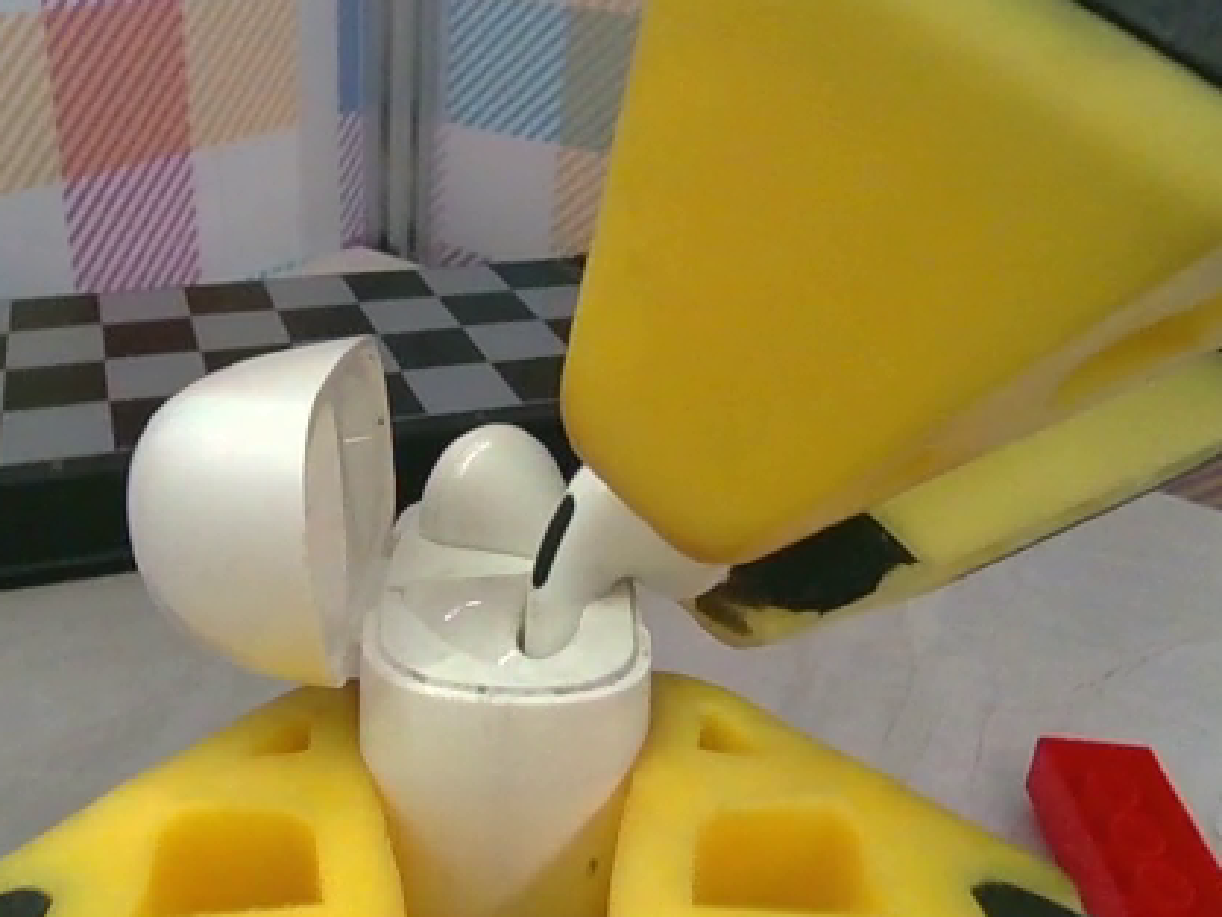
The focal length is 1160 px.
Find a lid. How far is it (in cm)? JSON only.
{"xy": [262, 473], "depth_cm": 7.2}
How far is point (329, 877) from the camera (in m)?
0.06
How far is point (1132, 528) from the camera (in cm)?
48.1
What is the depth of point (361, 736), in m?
0.08
